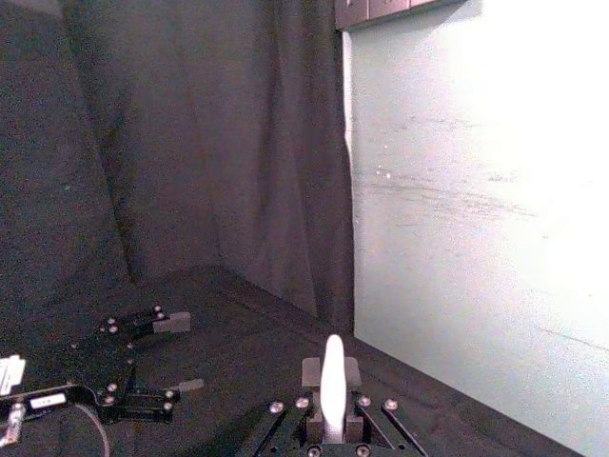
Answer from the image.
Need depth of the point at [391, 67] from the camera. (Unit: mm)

The camera's distance to the point at [391, 67] comes out to 725 millimeters.

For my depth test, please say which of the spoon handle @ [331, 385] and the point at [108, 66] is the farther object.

Out of the spoon handle @ [331, 385] and the point at [108, 66], the one further from the camera is the point at [108, 66].

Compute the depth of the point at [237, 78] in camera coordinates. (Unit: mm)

The estimated depth of the point at [237, 78] from the camera is 735 millimeters.

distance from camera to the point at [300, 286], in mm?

As far as I can tell, the point at [300, 286] is 908 millimeters from the camera.

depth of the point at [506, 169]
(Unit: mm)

The point at [506, 169] lies at roughly 610 millimeters from the camera.

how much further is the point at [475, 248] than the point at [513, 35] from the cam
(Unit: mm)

The additional distance from the camera to the point at [475, 248], beyond the point at [513, 35], is 119 millimeters.

